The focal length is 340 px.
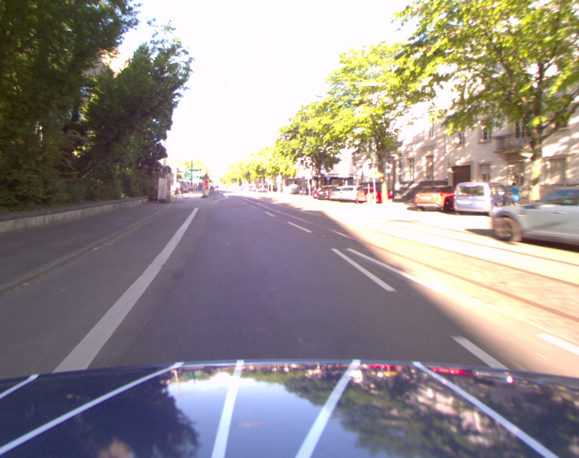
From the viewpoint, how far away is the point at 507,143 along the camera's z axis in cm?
2390

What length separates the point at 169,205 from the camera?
24502 millimetres

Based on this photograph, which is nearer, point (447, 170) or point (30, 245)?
point (30, 245)

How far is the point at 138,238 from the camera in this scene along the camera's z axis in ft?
34.4

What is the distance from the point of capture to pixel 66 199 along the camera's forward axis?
12761 millimetres

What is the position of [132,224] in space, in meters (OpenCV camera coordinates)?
(-6.40, -0.18, 13.14)

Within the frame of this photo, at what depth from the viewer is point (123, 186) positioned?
2162 centimetres

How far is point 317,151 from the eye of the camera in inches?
1588

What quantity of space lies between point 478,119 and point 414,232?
1245 centimetres

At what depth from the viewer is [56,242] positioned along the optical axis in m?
8.70

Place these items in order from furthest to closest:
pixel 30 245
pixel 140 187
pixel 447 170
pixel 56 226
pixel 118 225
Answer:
pixel 447 170 → pixel 140 187 → pixel 118 225 → pixel 56 226 → pixel 30 245

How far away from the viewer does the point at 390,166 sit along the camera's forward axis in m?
37.8

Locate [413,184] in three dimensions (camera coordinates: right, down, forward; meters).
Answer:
(11.27, -4.41, 34.19)

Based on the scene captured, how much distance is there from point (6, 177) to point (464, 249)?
13233 mm

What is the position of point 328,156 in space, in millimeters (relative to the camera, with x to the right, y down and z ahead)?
(4316, -8800, 41391)

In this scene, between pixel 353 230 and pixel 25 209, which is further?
pixel 353 230

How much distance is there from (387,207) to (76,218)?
2211 cm

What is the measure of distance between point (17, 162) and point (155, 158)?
15.9m

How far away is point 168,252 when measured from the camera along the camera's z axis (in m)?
8.42

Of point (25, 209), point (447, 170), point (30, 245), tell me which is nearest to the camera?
point (30, 245)

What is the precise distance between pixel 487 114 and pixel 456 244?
44.9 feet

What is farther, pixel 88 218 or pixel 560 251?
pixel 88 218

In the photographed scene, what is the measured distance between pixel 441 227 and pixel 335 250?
8.44 m
